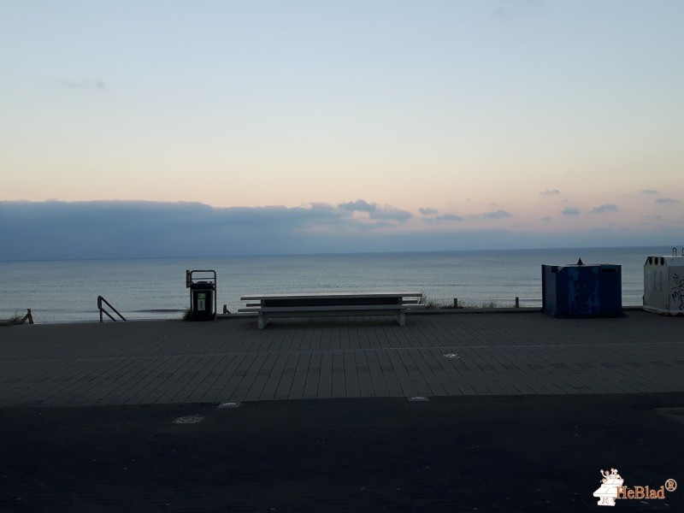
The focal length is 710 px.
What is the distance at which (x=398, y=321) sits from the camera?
15055mm

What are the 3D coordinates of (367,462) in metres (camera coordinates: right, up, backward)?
(0.19, -1.56, -5.38)

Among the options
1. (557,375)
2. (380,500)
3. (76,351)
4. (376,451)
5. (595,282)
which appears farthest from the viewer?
(595,282)

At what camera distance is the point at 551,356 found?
33.6 ft

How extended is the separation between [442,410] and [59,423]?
375 centimetres

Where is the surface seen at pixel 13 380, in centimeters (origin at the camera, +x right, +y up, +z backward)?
(-434, -163, -934)

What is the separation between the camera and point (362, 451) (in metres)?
5.69

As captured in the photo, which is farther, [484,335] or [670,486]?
[484,335]

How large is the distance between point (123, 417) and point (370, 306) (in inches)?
301

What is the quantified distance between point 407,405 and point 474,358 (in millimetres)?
3092

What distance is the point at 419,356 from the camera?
408 inches

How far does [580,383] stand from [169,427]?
4690 mm

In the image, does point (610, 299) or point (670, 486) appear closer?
point (670, 486)

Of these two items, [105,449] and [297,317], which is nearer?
[105,449]

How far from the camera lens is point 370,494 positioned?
184 inches

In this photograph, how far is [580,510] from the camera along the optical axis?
435cm

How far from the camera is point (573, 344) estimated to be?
11.3 meters

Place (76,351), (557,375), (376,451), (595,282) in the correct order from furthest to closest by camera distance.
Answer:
(595,282), (76,351), (557,375), (376,451)

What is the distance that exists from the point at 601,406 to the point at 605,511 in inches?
115

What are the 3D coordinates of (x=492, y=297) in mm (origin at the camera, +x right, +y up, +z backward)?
(12536, -3393, -59094)

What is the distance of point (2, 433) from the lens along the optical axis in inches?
257

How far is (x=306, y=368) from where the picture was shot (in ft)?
31.6

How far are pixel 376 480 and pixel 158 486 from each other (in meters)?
1.52
